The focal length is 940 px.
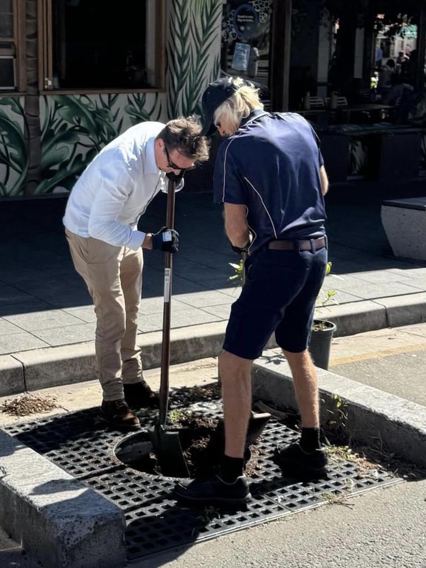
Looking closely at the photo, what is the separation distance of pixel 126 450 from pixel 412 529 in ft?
5.11

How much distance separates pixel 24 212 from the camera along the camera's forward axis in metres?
10.4

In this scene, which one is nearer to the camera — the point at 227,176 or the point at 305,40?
the point at 227,176

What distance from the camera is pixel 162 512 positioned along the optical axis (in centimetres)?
414

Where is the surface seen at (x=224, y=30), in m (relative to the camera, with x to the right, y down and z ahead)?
(0.16, -3.46, 12.87)

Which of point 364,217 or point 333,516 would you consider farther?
point 364,217

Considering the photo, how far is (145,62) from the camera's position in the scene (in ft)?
39.7

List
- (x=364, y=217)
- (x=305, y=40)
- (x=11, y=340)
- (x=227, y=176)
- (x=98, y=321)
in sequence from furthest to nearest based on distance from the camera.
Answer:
(x=305, y=40) > (x=364, y=217) > (x=11, y=340) > (x=98, y=321) > (x=227, y=176)

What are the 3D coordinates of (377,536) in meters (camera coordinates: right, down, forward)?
(0.69, 1.06, 3.97)

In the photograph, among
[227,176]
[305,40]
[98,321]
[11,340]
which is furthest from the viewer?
[305,40]

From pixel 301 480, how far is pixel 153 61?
8.51 m

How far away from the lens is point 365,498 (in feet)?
14.2

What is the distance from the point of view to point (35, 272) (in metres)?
7.98

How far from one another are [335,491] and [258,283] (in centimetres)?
105

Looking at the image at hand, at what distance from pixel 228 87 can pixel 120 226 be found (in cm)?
95

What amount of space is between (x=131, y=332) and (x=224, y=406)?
1.29 metres

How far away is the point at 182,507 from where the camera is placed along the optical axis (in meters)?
4.19

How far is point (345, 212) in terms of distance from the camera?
11250 mm

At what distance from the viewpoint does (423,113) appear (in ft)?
48.3

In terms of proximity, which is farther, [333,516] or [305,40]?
[305,40]

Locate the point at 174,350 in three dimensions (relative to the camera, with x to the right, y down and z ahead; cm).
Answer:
(-26, 44, 628)

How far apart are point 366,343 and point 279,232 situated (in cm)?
308

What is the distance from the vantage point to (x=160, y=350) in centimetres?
621
